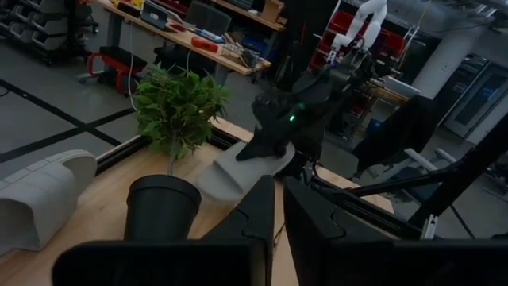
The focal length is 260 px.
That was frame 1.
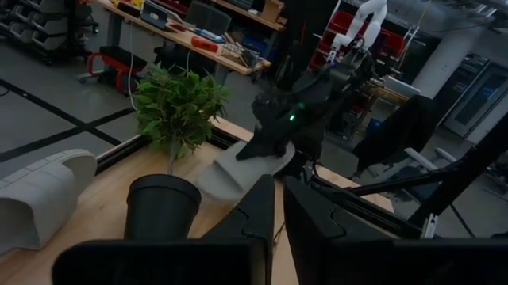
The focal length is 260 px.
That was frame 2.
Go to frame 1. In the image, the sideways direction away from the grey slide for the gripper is right.
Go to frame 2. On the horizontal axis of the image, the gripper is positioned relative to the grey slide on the right.
